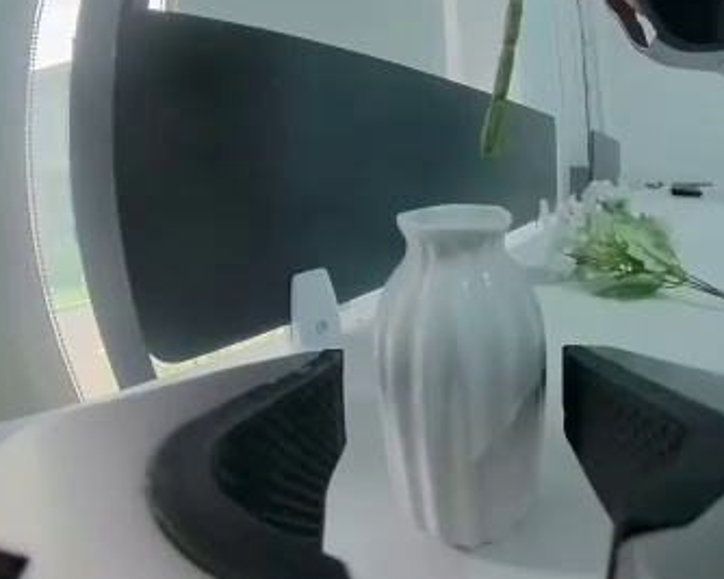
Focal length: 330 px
Input: Point to the white ribbed vase.
Output: (x=462, y=367)
